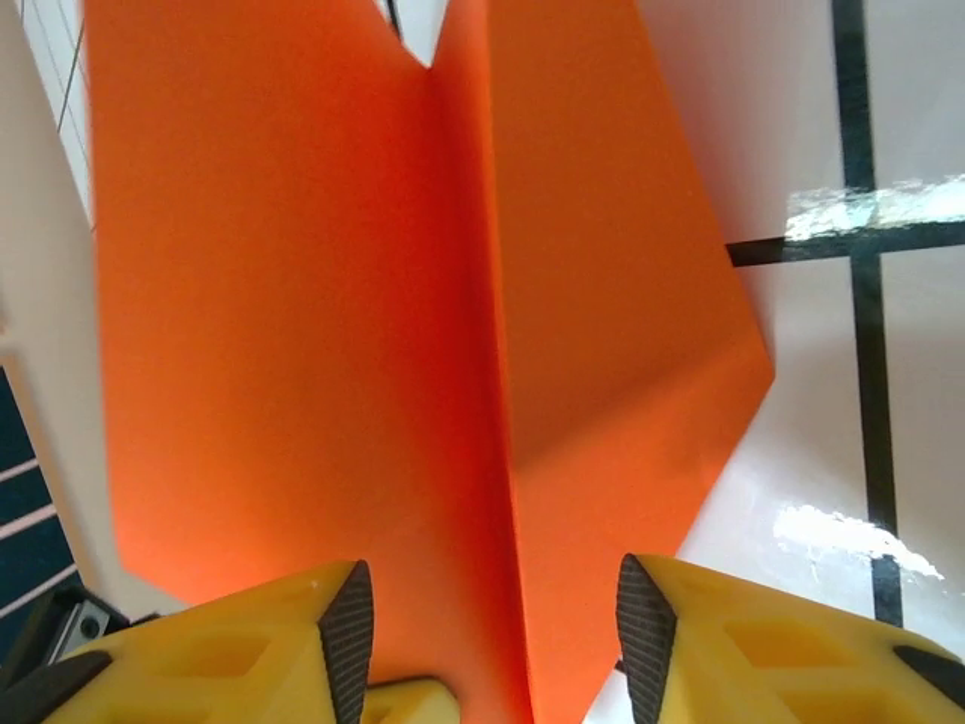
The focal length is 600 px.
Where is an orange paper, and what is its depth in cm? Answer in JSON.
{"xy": [534, 414], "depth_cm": 10.2}
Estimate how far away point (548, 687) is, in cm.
13.7
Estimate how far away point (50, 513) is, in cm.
63.6
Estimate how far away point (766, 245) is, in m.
0.095
